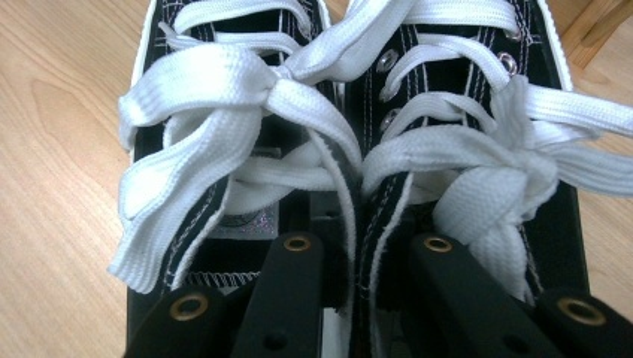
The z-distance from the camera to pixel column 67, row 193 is one hundred sixty-one millimetres.
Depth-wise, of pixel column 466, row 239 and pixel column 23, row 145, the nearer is pixel column 466, row 239.
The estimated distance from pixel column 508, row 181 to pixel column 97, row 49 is two hundred sixteen millimetres.
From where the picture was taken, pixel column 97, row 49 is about one hundred eighty-five millimetres away.
